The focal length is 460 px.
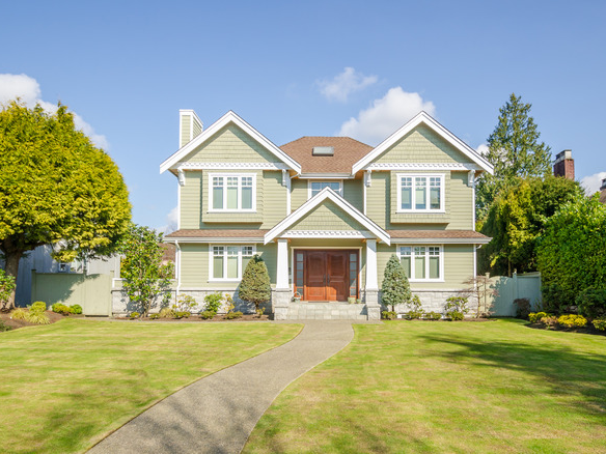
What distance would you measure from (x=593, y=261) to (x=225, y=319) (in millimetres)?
14028

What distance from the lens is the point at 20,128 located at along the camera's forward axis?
1780 cm

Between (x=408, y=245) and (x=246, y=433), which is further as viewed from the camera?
(x=408, y=245)

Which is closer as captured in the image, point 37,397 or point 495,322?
point 37,397

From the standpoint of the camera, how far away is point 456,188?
70.7ft

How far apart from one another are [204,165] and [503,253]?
16661 mm

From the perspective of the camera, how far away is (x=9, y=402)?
7.26 metres

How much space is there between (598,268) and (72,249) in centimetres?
2048

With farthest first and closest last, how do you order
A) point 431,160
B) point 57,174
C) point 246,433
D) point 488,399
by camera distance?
point 431,160 > point 57,174 > point 488,399 > point 246,433

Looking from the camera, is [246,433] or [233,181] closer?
[246,433]

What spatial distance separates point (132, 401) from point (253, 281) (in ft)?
39.4

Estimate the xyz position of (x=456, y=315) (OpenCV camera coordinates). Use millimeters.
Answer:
(6421, 3715, 19086)

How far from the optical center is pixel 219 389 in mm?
7913

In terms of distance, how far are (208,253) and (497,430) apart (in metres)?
16.8

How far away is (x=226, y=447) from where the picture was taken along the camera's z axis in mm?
5433

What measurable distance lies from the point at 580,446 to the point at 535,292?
659 inches

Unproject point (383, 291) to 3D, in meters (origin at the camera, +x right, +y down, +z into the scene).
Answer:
(3.37, 2.71, 19.18)

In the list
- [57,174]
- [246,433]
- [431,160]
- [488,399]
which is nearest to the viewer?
[246,433]

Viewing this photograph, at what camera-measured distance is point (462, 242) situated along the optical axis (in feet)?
66.9

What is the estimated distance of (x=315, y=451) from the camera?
17.2 ft

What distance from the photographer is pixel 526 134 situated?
42856mm

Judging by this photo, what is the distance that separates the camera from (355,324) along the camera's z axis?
16.9 m

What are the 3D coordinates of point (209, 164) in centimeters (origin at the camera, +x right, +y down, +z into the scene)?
(-433, -291, 2164)
